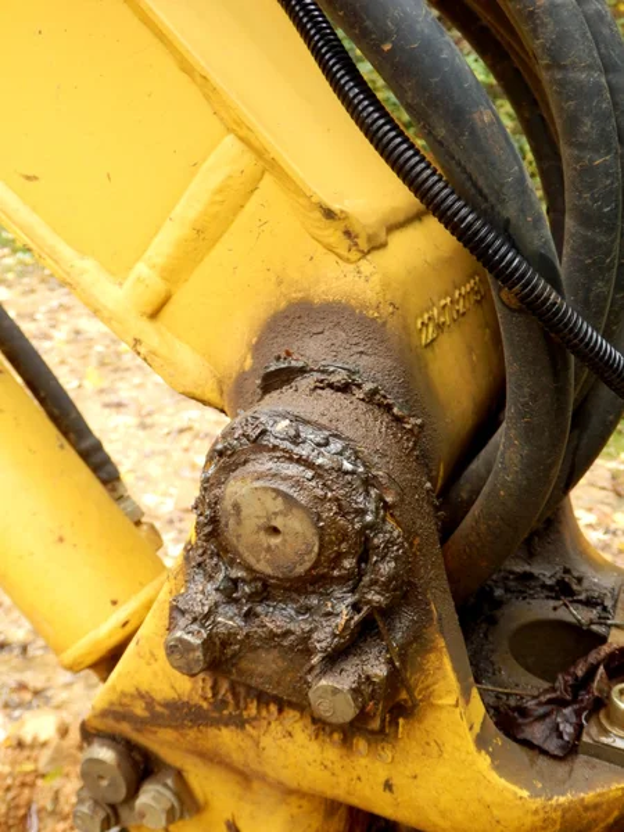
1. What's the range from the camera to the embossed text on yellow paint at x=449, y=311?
0.768 meters
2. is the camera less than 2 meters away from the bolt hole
yes
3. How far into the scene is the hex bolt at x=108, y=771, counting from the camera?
0.766 meters
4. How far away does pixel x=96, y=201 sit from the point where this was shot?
0.749 meters
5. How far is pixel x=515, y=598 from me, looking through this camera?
0.903 meters
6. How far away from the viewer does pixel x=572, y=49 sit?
0.634 meters
